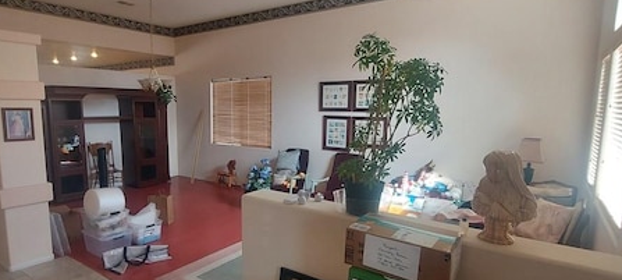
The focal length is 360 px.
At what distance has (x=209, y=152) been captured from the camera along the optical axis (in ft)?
23.8

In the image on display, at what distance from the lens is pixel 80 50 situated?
278 inches

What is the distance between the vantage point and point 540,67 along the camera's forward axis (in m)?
4.24

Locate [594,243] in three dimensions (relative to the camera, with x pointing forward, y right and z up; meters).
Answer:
(2.79, 2.07, -0.77)

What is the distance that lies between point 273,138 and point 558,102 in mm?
4021

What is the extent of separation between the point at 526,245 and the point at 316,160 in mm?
4454

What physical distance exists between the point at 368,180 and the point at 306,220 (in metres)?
0.43

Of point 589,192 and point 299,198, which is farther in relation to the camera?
point 589,192

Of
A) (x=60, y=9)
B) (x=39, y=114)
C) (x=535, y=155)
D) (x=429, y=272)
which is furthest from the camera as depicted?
(x=60, y=9)

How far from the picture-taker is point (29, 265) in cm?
314

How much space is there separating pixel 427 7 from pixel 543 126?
1.99 m

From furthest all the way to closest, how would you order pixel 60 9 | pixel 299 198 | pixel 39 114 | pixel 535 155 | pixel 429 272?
pixel 60 9 > pixel 535 155 > pixel 39 114 > pixel 299 198 > pixel 429 272

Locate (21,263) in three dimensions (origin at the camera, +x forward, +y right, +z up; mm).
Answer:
(3091, -2753, -1174)

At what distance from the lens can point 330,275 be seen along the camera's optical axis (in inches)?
75.1

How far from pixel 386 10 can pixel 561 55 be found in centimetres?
213

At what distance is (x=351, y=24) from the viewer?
544cm

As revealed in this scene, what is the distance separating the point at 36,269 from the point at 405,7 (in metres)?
5.23

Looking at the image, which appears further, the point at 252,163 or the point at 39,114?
the point at 252,163

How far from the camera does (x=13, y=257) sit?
3.04 meters

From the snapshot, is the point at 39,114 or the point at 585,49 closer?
the point at 39,114

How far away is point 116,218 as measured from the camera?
11.7 feet

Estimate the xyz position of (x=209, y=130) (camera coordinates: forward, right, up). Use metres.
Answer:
(7.21, -2.12, 0.19)

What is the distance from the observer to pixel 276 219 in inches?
82.5
